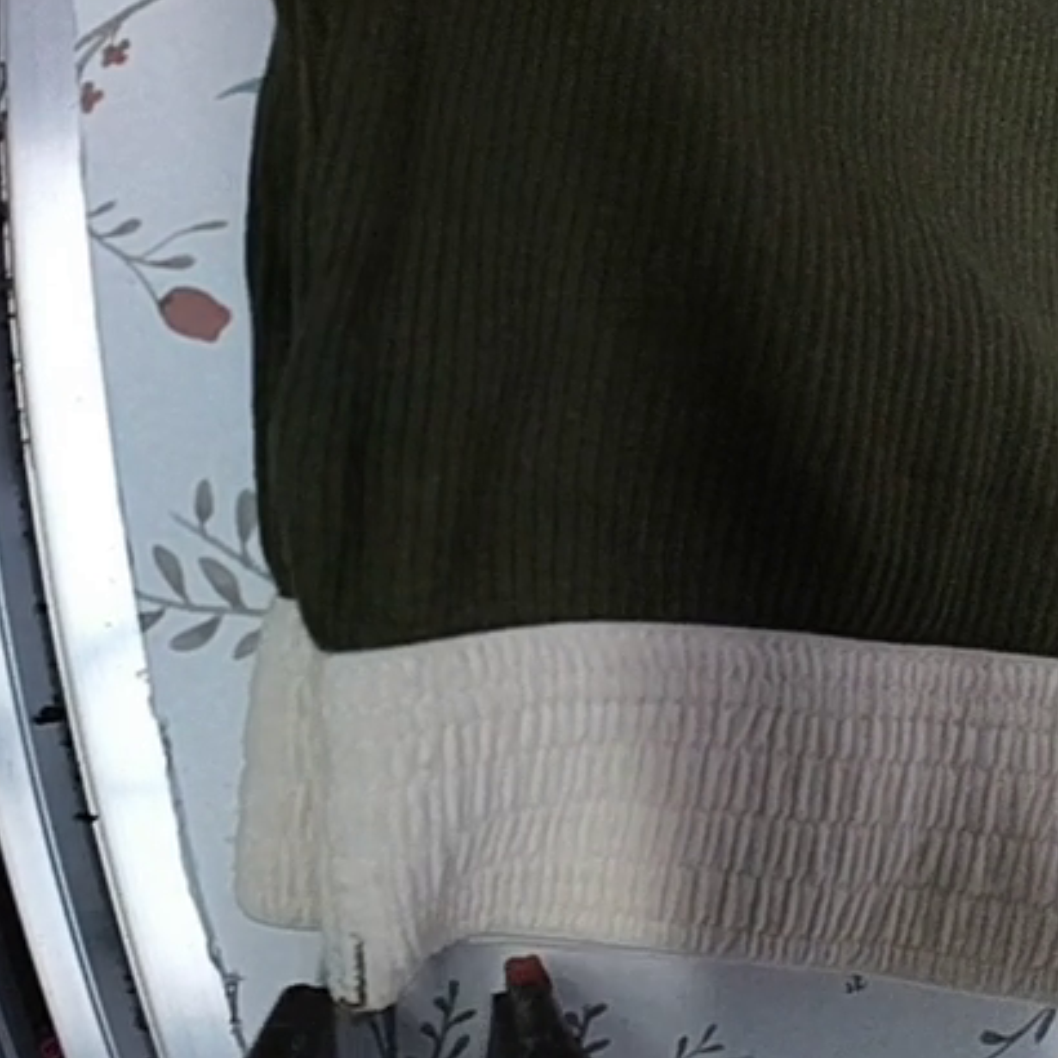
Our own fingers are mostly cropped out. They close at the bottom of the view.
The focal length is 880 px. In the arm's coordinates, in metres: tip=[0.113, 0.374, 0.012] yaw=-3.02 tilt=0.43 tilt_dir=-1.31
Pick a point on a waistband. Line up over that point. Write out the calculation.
Waistband: at (734, 806)
Where the gripper would land: (415, 1001)
Offset right in the picture ~ 0.033 m
Offset up in the picture ~ 0.028 m
Picture right, in the arm's axes = (cos(yaw), sin(yaw)) = (cos(-3.02), sin(-3.02)) = (-0.993, -0.121)
Picture up, in the arm's axes = (-sin(yaw), cos(yaw)) = (0.121, -0.993)
Move = offset right * picture right + offset up * picture up = 0.033 * (-0.993, -0.121) + 0.028 * (0.121, -0.993) = (-0.029, -0.032) m
New position = tip + move = (0.113, 0.374) + (-0.029, -0.032) = (0.084, 0.342) m
Length of the move = sqrt((-0.029)**2 + (-0.032)**2) = 0.043 m
Lined up already (within 0.02 m)? 0.043 >= 0.02, so no
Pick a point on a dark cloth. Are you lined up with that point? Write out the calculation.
Dark cloth: at (734, 290)
Where the gripper would land: (415, 1001)
Offset right in the picture ~ 0.034 m
Offset up in the picture ~ 0.079 m
Picture right, in the arm's axes = (cos(yaw), sin(yaw)) = (cos(-3.02), sin(-3.02)) = (-0.993, -0.121)
Picture up, in the arm's axes = (-sin(yaw), cos(yaw)) = (0.121, -0.993)
Move = offset right * picture right + offset up * picture up = 0.034 * (-0.993, -0.121) + 0.079 * (0.121, -0.993) = (-0.024, -0.083) m
New position = tip + move = (0.113, 0.374) + (-0.024, -0.083) = (0.089, 0.291) m
Length of the move = sqrt((-0.024)**2 + (-0.083)**2) = 0.086 m
Lined up (within 0.02 m)? 0.086 >= 0.02, so no
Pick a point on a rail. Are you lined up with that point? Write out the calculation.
Rail: at (60, 599)
Where the gripper would land: (415, 1001)
Offset right in the picture ~ -0.048 m
Offset up in the picture ~ 0.049 m
Picture right, in the arm's axes = (cos(yaw), sin(yaw)) = (cos(-3.02), sin(-3.02)) = (-0.993, -0.121)
Picture up, in the arm's axes = (-sin(yaw), cos(yaw)) = (0.121, -0.993)
Move = offset right * picture right + offset up * picture up = -0.048 * (-0.993, -0.121) + 0.049 * (0.121, -0.993) = (0.054, -0.043) m
New position = tip + move = (0.113, 0.374) + (0.054, -0.043) = (0.167, 0.331) m
Length of the move = sqrt(0.054**2 + (-0.043)**2) = 0.069 m
Lined up (within 0.02 m)? 0.069 >= 0.02, so no
